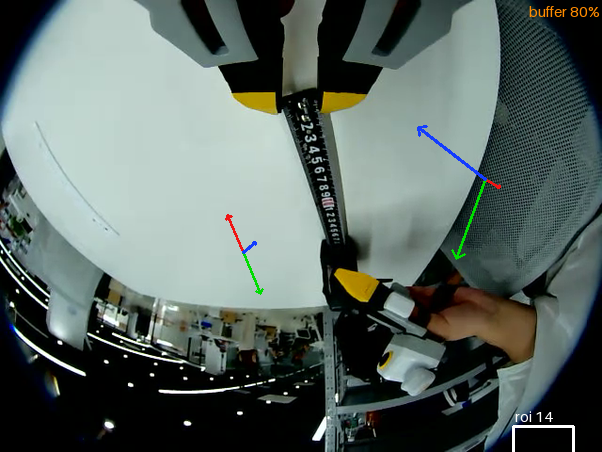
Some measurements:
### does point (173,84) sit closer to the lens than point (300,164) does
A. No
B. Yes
B.

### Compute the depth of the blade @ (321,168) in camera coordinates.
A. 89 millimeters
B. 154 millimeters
B.

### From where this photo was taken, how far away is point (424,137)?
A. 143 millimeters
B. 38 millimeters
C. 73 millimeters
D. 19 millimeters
A.

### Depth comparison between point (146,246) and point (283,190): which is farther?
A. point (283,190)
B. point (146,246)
B.

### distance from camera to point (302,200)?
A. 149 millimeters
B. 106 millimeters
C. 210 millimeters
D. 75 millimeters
C.

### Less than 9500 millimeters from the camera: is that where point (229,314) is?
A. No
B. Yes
B.

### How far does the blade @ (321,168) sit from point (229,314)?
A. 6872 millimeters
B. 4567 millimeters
B.

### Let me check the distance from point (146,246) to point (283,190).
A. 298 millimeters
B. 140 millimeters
A.

